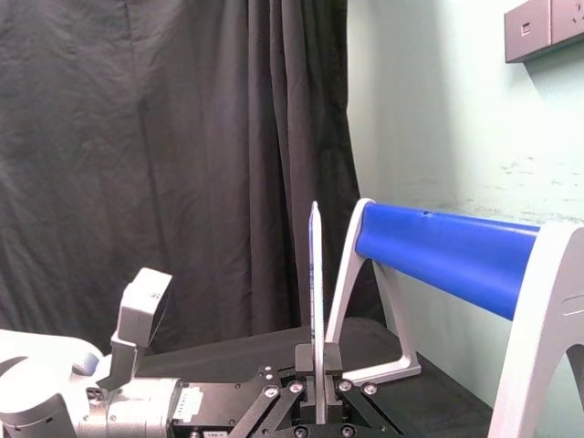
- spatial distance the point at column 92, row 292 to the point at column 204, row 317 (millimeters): 395
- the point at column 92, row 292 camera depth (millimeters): 1216
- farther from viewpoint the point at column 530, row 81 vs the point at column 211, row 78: point at column 211, row 78
